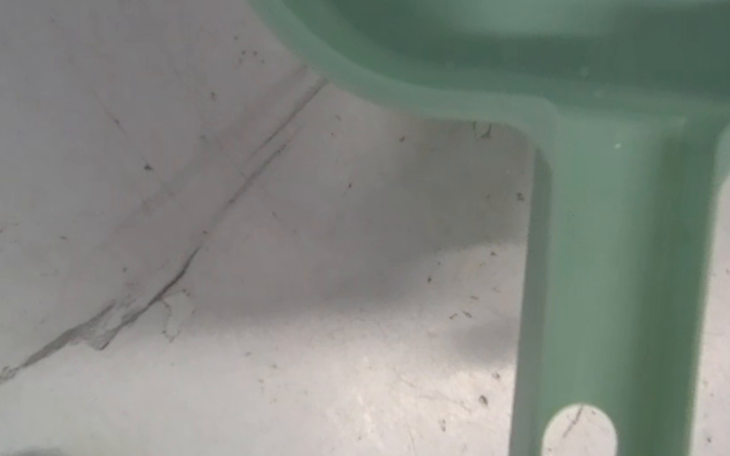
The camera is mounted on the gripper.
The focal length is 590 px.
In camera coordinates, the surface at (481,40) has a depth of 11.8 centimetres.
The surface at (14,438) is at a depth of 14.3 centimetres.
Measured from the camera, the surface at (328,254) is 13.0 centimetres away.
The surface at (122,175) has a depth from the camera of 12.7 centimetres.
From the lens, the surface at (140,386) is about 13.9 centimetres away.
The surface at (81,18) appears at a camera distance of 12.0 centimetres.
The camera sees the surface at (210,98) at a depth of 12.3 centimetres.
